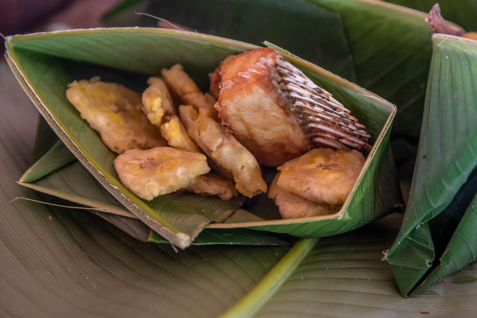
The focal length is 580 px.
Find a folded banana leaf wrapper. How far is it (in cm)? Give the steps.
Pixel: (197, 59)
Endpoints: (11, 67), (400, 199)
Apparent span = √((400 - 11)² + (199 - 67)²) = 411 px
True span ≈ 22.5 cm
Distance from the camera = focal length × true span / apparent span = 580 × 22.5 / 411 = 31.8 cm
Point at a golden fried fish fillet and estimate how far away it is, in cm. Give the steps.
Pixel: (280, 109)
Endpoints: (211, 75), (367, 149)
Apparent span = √((367 - 211)² + (149 - 75)²) = 173 px
True span ≈ 8.9 cm
Distance from the camera = focal length × true span / apparent span = 580 × 8.9 / 173 = 29.8 cm
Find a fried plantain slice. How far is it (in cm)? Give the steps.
Pixel: (114, 115)
Endpoints: (72, 82), (157, 146)
Apparent span = √((157 - 72)² + (146 - 82)²) = 106 px
True span ≈ 6.1 cm
Distance from the camera = focal length × true span / apparent span = 580 × 6.1 / 106 = 33.4 cm
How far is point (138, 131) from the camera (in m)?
0.336
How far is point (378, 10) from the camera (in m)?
0.343
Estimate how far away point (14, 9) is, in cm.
39.9
